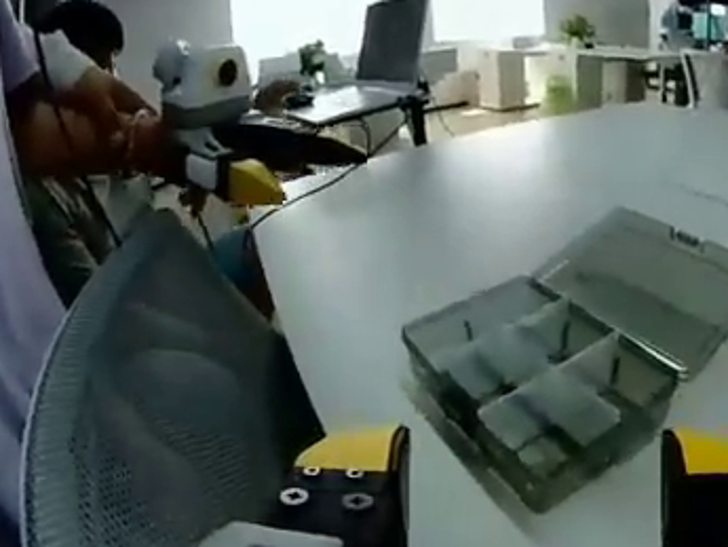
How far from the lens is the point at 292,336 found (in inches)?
16.91

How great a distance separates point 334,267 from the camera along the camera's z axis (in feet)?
1.762

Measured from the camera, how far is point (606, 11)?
4622 mm

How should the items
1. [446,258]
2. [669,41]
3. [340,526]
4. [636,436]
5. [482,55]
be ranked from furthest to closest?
[482,55] → [669,41] → [446,258] → [636,436] → [340,526]

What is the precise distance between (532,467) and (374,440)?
0.420 feet

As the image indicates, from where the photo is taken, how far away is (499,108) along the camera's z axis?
449.8 centimetres

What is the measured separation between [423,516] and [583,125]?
98.8 centimetres

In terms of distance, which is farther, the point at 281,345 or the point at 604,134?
the point at 604,134

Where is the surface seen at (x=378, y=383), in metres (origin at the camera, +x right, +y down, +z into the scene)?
(0.009, 0.087, 0.350)

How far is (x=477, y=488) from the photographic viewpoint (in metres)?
0.246

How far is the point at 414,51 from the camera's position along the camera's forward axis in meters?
0.912

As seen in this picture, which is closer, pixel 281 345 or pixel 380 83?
pixel 281 345

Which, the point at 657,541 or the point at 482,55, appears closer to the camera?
the point at 657,541

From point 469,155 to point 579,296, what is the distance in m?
0.575

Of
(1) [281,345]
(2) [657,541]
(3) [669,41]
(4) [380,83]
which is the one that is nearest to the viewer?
(2) [657,541]

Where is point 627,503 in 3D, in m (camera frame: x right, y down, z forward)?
(0.138, 0.140, 0.200)

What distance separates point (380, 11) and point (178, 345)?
106.1cm

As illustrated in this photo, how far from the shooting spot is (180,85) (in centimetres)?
34.3

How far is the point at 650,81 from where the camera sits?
3609 millimetres

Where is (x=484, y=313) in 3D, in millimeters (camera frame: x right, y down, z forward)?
(95, 33, 347)

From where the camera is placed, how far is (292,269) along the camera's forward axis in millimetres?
555

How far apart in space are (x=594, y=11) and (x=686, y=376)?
6271 millimetres

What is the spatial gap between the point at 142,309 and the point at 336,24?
4.712m
